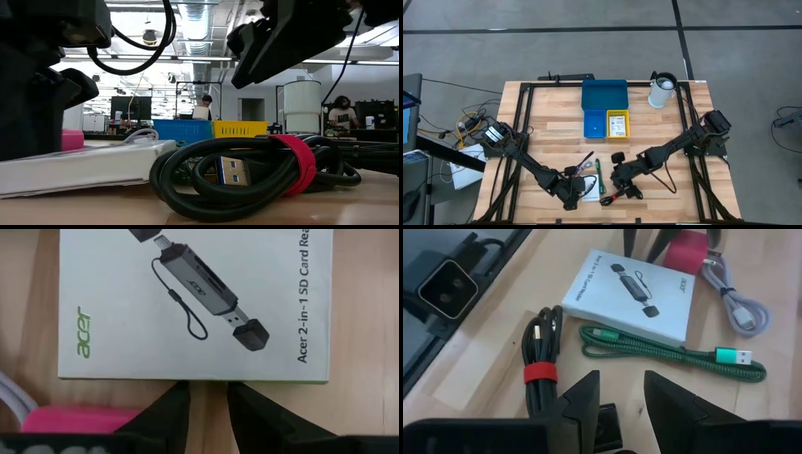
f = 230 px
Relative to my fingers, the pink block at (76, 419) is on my left.
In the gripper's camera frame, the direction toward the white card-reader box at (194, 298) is up.
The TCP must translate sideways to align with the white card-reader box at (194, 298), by 0.8 cm to the left.
